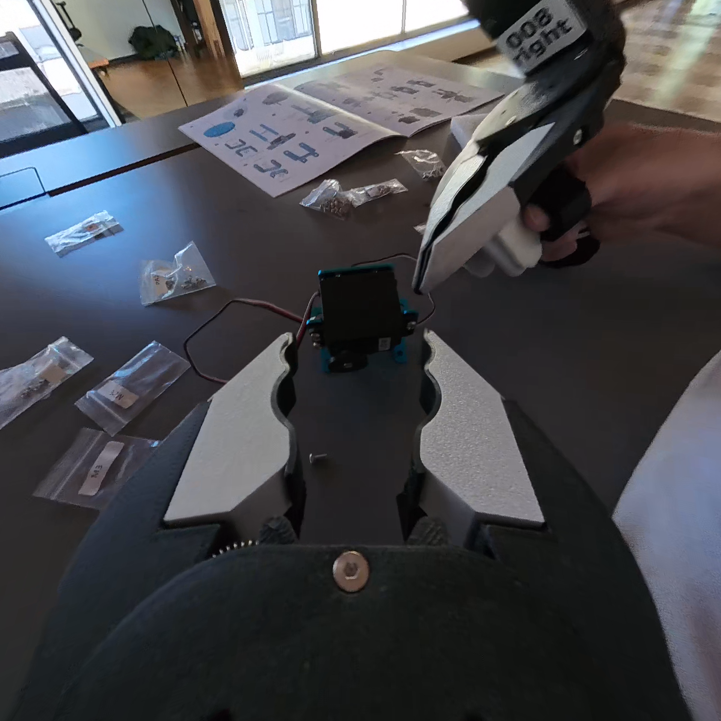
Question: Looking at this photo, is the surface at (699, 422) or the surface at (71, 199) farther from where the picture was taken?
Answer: The surface at (71, 199).

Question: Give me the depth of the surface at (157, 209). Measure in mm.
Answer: 330mm.

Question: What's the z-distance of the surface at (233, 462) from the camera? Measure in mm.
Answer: 73mm.

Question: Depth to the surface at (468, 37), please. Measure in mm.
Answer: 3615mm.

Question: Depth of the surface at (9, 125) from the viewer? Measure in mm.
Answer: 1519mm.

